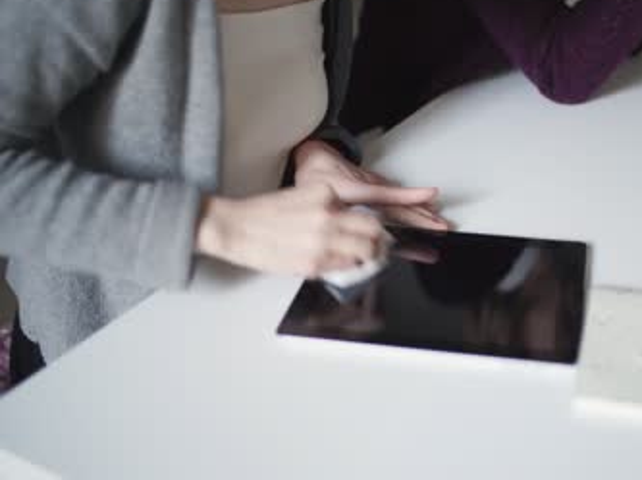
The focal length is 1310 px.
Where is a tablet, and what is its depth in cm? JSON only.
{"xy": [455, 297], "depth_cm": 103.2}
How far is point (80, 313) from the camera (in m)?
1.22
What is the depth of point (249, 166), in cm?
123.4
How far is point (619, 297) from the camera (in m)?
1.04
